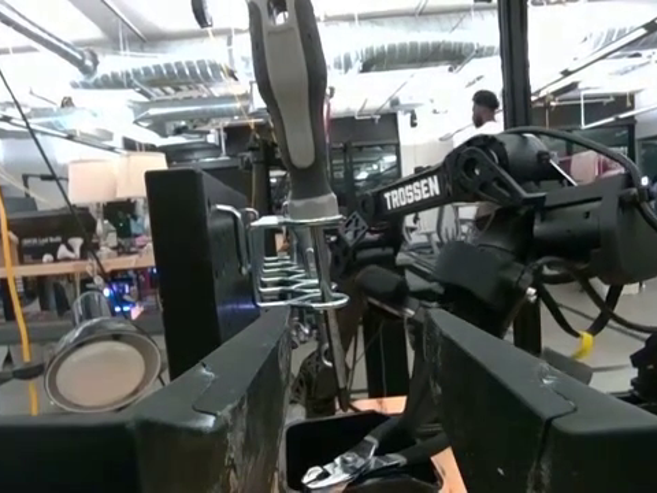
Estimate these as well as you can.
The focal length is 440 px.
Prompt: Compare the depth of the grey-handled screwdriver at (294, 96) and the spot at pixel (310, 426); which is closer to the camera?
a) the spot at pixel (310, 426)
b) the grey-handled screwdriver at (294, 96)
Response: b) the grey-handled screwdriver at (294, 96)

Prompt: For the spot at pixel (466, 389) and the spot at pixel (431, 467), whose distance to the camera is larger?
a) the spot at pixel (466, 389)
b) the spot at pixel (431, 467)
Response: b) the spot at pixel (431, 467)

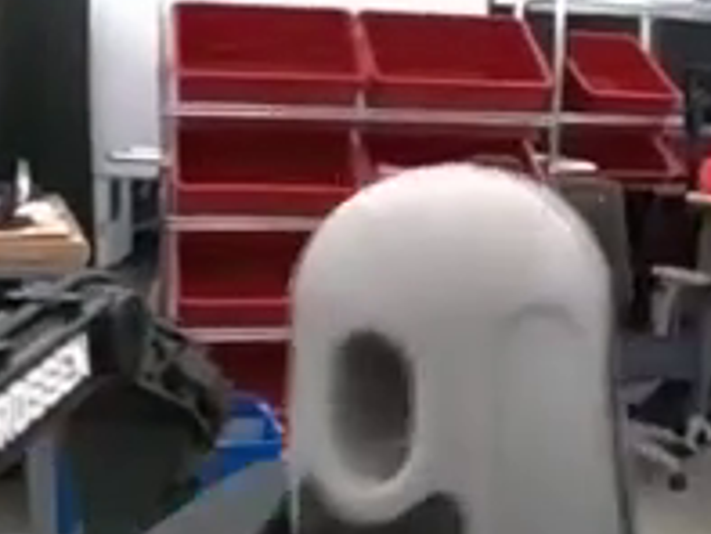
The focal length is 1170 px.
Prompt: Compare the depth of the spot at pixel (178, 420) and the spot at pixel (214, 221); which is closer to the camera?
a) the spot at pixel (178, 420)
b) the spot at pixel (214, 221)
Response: a) the spot at pixel (178, 420)

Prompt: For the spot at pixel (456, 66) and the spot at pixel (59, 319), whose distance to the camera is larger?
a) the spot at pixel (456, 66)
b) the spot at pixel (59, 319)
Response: a) the spot at pixel (456, 66)

